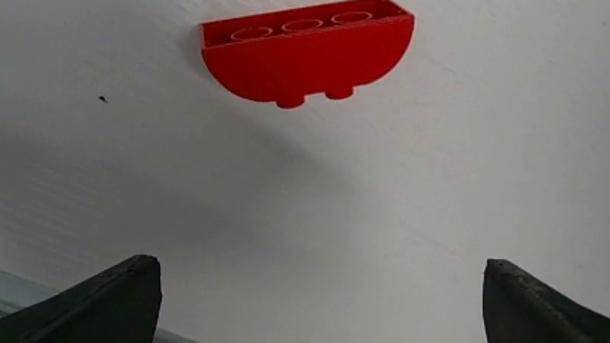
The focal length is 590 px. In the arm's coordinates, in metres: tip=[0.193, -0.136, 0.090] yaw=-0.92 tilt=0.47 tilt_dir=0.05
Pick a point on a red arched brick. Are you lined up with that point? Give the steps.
Red arched brick: at (307, 56)
Going straight down, the gripper lands at: (265, 147)
Offset right in the image ≈ 0.010 m
Offset up in the image ≈ 0.041 m
Image right, in the arm's axes = (cos(yaw), sin(yaw)) = (cos(-0.92), sin(-0.92)) = (0.606, -0.796)
Image up, in the arm's axes = (-sin(yaw), cos(yaw)) = (0.796, 0.606)
Move = offset right × image right + offset up × image up = 0.010 × (0.606, -0.796) + 0.041 × (0.796, 0.606) = (0.039, 0.017) m
Goal = tip + move = (0.193, -0.136) + (0.039, 0.017) = (0.232, -0.119) m
Length of the move = √(0.039² + 0.017²) = 0.043 m
Lined up (within 0.02 m)? 0.043 ≥ 0.02, so no
